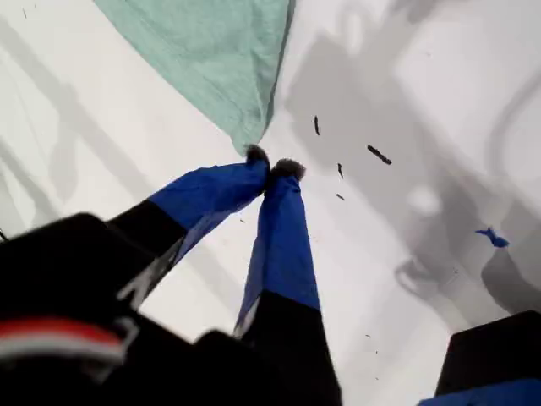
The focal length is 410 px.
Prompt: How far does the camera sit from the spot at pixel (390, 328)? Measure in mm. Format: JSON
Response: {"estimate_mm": 252}

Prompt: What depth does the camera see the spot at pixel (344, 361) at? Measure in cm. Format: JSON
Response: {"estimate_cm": 28.6}

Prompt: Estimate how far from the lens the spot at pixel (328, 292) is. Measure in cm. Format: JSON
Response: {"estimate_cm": 26.9}

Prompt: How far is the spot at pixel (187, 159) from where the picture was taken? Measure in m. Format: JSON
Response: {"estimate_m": 0.308}

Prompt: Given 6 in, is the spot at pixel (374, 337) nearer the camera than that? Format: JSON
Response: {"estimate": false}

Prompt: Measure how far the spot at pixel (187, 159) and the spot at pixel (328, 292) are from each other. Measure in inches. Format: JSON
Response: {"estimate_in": 5.5}

